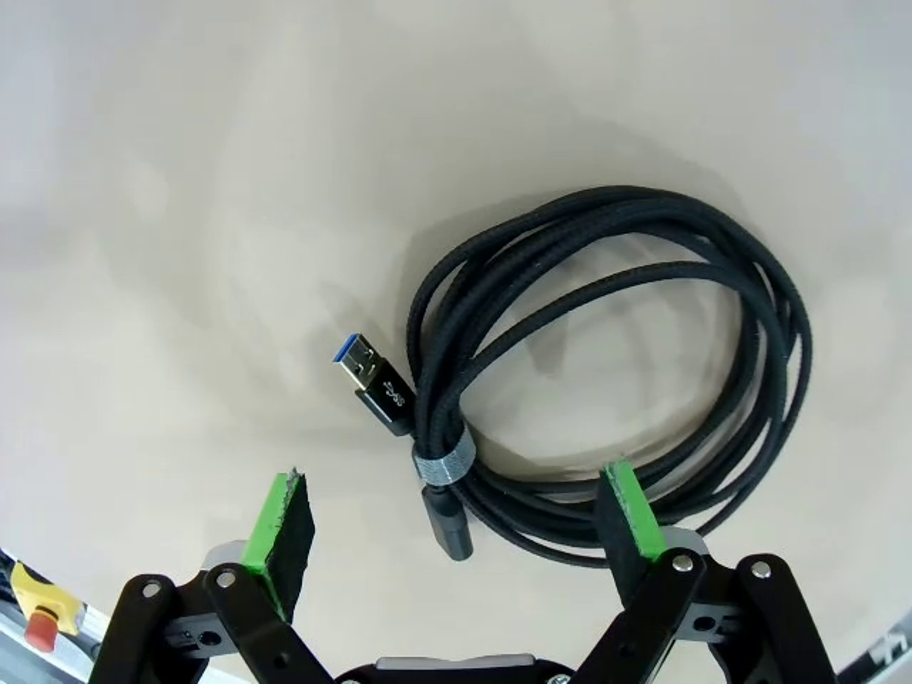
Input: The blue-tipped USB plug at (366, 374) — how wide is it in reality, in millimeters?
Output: 13 mm.
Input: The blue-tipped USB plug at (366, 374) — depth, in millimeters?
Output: 146 mm.
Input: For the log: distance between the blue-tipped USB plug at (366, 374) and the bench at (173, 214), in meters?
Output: 0.077 m.
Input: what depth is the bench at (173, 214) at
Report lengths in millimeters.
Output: 137 mm.
